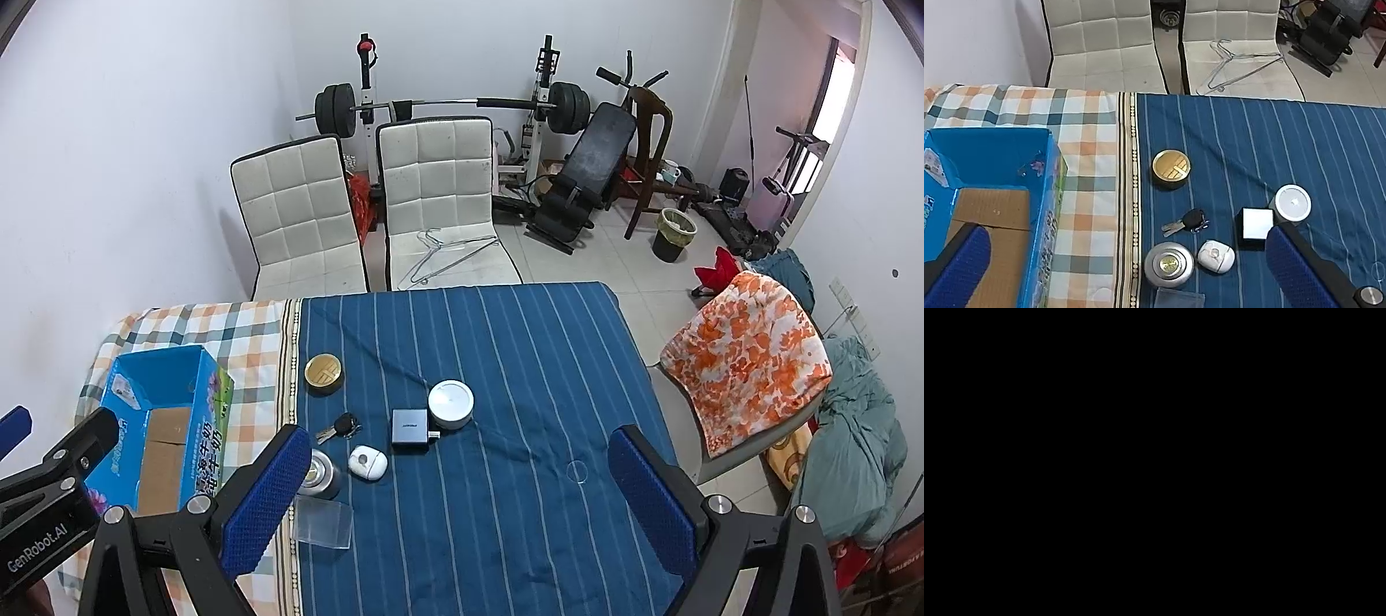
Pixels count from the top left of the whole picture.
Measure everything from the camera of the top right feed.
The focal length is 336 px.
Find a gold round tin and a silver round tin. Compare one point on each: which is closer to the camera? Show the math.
Gold round tin: pixel (1170, 169), depth ≈ 55.4 cm
Silver round tin: pixel (1169, 263), depth ≈ 43.6 cm
Depths: 43.6 < 55.4
Answer: silver round tin
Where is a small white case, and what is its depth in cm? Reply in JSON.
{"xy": [1215, 257], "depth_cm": 46.1}
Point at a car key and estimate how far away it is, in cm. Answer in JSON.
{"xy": [1189, 222], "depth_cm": 51.0}
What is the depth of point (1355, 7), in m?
1.507
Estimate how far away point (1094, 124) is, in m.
0.645
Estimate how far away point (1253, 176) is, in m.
0.555
